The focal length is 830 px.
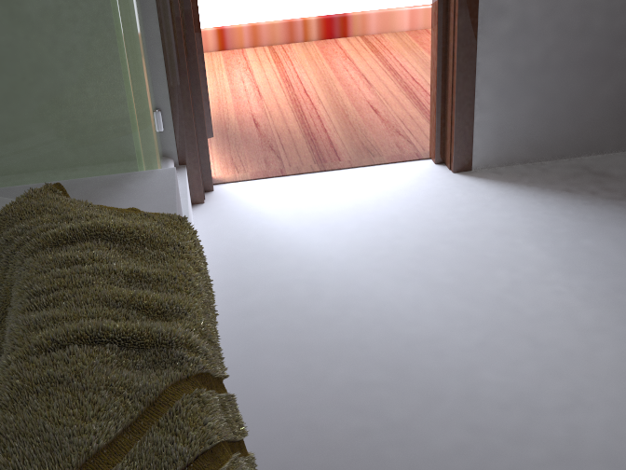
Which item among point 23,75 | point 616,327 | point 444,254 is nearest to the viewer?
point 23,75

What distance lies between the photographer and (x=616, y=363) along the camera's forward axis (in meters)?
1.68

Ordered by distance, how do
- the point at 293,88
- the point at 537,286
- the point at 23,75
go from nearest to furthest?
the point at 23,75 < the point at 537,286 < the point at 293,88

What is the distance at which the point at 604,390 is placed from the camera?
1.61 meters

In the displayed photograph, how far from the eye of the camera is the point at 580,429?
1522 millimetres

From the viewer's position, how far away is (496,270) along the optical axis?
6.59 ft

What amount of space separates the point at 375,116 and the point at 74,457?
2291mm

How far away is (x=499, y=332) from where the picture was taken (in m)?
1.79

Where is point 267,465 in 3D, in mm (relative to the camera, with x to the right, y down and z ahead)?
(-81, 411, 1474)

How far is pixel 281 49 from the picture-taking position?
12.3 feet

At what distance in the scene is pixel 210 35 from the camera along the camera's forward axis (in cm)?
375

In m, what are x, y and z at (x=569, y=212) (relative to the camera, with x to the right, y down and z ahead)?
(0.69, -0.06, 2.25)

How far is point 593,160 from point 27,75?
5.70 ft

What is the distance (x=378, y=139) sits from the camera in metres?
2.75

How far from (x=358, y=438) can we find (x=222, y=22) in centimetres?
265

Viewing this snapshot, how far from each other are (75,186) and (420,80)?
2.03 meters

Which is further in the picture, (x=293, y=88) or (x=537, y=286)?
(x=293, y=88)

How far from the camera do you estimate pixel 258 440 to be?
5.02 feet

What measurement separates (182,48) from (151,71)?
10cm

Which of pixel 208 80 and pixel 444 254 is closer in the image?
pixel 444 254

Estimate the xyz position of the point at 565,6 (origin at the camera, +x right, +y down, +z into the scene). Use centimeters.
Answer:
(70, -63, 232)

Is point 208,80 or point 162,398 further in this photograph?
point 208,80

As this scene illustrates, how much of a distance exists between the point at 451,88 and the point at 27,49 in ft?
4.41
